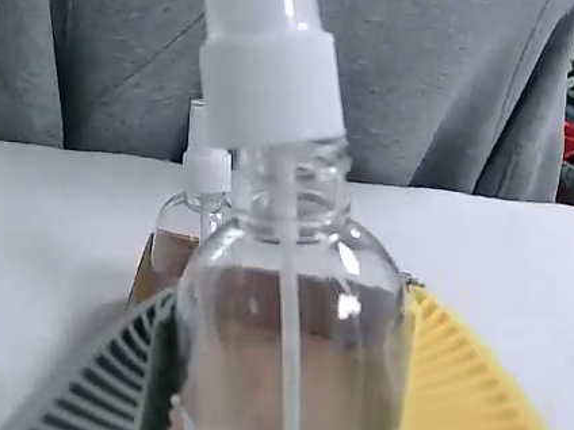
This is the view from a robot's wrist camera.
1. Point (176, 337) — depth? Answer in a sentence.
The camera is 109 millimeters from point (176, 337).
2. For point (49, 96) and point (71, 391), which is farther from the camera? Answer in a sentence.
Point (49, 96) is farther.
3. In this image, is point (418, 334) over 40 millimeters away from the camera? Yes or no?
Yes
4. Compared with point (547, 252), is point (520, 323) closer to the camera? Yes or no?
Yes
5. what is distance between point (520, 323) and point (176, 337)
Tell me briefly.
370 millimeters or so.
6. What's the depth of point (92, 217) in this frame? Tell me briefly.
423 millimeters.
